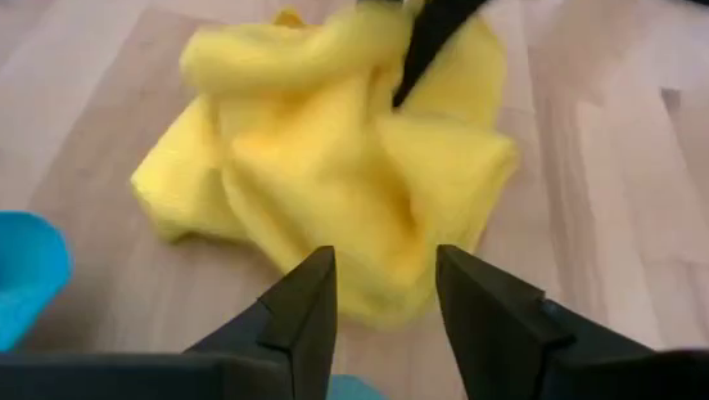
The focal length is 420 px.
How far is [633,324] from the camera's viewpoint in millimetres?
199

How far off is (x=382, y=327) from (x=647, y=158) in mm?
202

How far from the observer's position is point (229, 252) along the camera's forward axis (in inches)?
7.07

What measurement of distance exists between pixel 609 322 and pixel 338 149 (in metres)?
0.158

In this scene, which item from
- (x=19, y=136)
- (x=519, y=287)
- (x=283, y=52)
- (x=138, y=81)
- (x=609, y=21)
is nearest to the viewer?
(x=519, y=287)

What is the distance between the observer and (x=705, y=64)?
1.053 ft

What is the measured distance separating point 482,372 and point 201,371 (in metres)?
0.060

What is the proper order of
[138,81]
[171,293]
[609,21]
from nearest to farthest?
[171,293] → [138,81] → [609,21]

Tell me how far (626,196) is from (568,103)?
69mm

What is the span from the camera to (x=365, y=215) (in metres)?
0.142

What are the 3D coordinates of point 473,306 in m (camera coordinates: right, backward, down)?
(0.023, -0.081, 0.021)

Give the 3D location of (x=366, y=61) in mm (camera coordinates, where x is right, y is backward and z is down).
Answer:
(4, -135, -45)

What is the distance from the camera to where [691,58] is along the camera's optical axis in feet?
1.054

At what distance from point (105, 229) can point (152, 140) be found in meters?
0.049

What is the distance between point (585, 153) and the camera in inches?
9.78

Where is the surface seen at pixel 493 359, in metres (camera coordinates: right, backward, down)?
(0.024, -0.073, 0.028)

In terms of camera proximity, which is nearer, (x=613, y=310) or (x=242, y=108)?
(x=242, y=108)

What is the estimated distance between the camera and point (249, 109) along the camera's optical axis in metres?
0.142

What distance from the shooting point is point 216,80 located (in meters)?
0.140

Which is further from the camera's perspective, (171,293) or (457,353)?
(171,293)

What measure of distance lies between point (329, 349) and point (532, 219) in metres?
0.160

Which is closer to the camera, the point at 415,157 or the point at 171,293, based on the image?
the point at 415,157

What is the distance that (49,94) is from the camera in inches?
7.94
